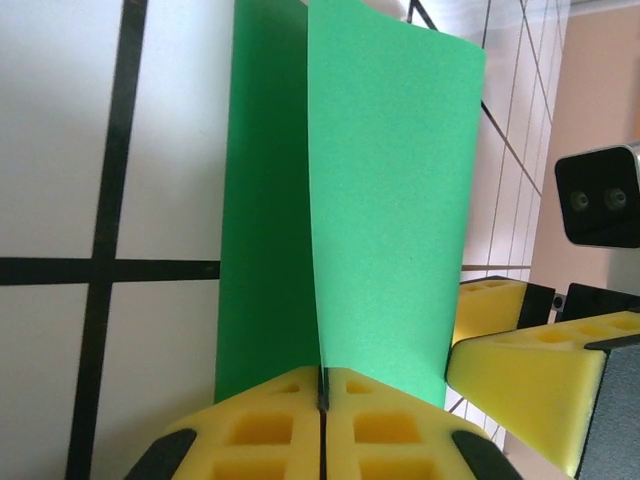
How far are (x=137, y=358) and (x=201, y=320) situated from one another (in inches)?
0.58

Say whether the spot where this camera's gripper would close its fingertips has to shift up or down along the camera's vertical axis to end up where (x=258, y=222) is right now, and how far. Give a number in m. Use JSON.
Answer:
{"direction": "up", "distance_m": 0.039}

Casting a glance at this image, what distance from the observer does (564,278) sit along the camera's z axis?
0.583 metres

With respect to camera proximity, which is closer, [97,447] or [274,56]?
[97,447]

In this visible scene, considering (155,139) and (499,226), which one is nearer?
(155,139)

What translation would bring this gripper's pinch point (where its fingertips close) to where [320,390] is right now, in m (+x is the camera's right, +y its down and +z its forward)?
(-0.001, -0.005, -0.016)

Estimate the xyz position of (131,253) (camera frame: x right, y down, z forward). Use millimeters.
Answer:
(-32, 2, 68)

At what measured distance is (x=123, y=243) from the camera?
6.6 cm

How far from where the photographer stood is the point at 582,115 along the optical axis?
593 millimetres

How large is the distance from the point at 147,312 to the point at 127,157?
2.8cm

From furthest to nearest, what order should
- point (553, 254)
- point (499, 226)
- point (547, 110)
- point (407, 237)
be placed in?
1. point (553, 254)
2. point (547, 110)
3. point (499, 226)
4. point (407, 237)

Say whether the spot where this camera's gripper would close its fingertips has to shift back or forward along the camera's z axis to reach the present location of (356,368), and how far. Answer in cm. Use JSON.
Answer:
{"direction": "forward", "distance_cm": 1.7}

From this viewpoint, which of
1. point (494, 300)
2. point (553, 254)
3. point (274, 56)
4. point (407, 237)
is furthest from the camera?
point (553, 254)

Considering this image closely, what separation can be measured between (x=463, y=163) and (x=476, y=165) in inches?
5.38

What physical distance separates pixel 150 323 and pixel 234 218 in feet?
0.090

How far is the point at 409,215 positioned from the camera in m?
0.111

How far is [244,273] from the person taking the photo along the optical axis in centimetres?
9.0

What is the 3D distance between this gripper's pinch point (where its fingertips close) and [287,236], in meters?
0.037

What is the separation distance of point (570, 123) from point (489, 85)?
460 millimetres

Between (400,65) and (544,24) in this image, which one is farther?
(544,24)

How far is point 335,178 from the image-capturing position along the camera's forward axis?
9.8 cm

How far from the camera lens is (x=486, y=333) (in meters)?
0.177

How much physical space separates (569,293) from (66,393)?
7.81 inches

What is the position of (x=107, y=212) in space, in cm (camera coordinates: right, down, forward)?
(-3.4, -0.5, 6.3)

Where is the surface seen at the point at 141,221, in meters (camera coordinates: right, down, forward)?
(-0.031, -0.004, 0.068)

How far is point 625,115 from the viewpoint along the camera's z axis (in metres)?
0.569

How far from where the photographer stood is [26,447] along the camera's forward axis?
5.8 cm
